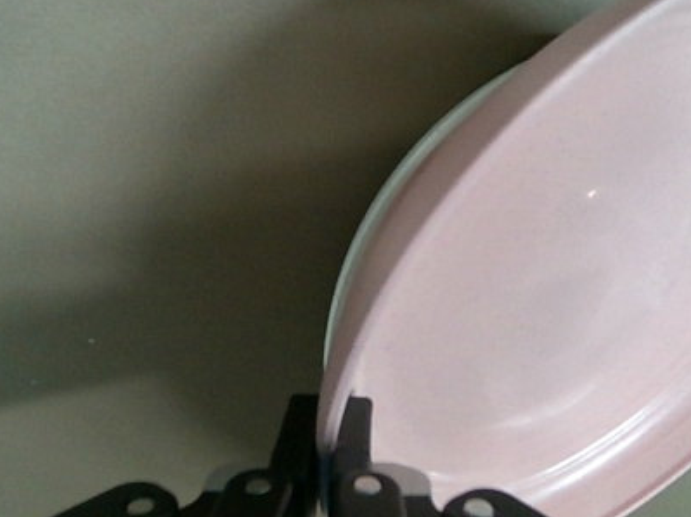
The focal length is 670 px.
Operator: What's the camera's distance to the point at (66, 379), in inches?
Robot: ~8.0 in
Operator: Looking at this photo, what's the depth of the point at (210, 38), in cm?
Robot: ~17.5 cm
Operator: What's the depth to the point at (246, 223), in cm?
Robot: ~20.0 cm
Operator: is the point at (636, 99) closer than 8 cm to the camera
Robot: No
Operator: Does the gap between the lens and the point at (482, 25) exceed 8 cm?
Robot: Yes
